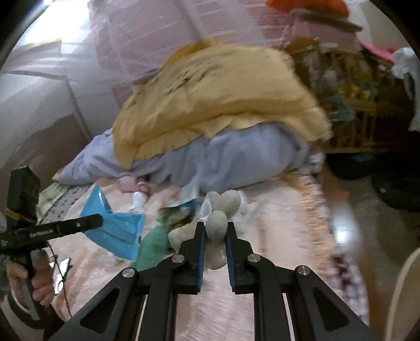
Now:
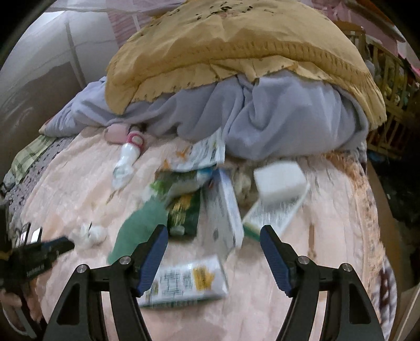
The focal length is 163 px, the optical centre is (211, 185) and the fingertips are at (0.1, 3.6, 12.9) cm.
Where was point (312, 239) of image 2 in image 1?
[263, 239]
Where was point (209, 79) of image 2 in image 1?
[184, 141]
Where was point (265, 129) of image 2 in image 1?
[219, 173]
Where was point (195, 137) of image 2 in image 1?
[182, 183]
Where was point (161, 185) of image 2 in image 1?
[163, 218]
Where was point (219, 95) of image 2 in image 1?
[192, 152]
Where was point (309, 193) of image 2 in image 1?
[261, 209]
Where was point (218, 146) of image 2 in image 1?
[194, 188]
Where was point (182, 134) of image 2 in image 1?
[174, 182]
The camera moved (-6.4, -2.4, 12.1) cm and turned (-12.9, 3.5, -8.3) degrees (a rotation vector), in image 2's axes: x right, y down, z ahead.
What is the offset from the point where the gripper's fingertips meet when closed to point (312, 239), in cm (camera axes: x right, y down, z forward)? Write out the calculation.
Match in image 1: (263, 239)
Lens distortion: too large to triangulate
Depth by eye ≈ 17.2 cm
Right of the camera ≈ 13.1 cm
Down from the camera ≈ 7.0 cm
Offset = (right, down, depth) - fingertips = (13.1, 7.0, 17.2) - (0.1, 3.6, 12.9) = (13.0, 3.4, 4.3) cm
Between the fingers? no
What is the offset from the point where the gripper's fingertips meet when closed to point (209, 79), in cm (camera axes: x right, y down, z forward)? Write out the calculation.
Match in image 1: (184, 141)
Lens distortion: noticeable, but triangulation still works here
Corrected for the turn = (184, 141) rotated by (12.9, -3.5, 8.3) degrees = (181, 93)
Parallax in x = 181 - 209 = -28 px
Pixels from centre = 181 - 211 = -30 px
Depth = (focal length * move right - pixels from centre * move ahead) / parallax = (163 * (-6.4) - (-30) * 12.1) / (-28) = (-1043.2 - (-363)) / (-28) = -680.2 / (-28) = 24.3 cm
Right of the camera ≈ -0.4 cm
Down from the camera ≈ -18.8 cm
Offset = (right, down, depth) - fingertips = (-0.4, -18.8, 24.3) - (0.1, 3.6, 12.9) = (-0.5, -22.4, 11.4) cm
Between the fingers? no
